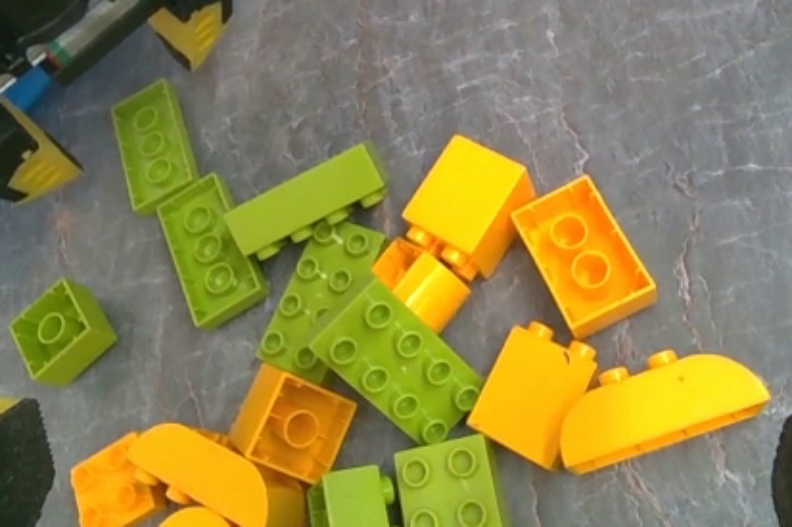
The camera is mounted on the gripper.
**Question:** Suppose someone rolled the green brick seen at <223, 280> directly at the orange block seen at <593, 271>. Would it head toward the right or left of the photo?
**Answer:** Right.

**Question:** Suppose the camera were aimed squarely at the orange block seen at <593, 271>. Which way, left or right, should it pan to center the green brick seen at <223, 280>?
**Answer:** Left.

